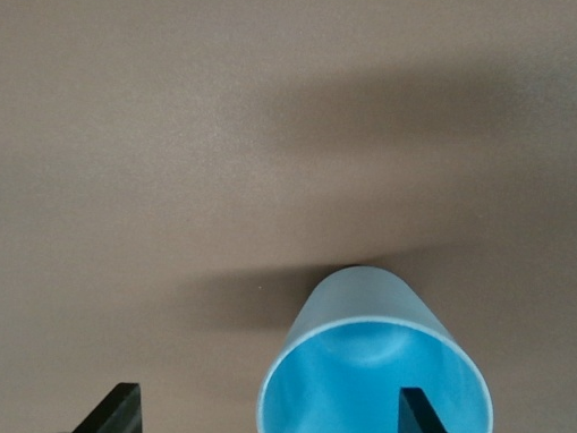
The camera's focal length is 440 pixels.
[INFO] depth at point (424, 107): 19.5 centimeters
[INFO] measured depth of point (136, 170): 21.7 centimeters
[INFO] far object point (56, 239) vs point (291, 2): Point (56, 239)
[INFO] point (249, 365) depth value: 23.0 centimeters
[INFO] point (373, 432) camera distance: 18.1 centimeters
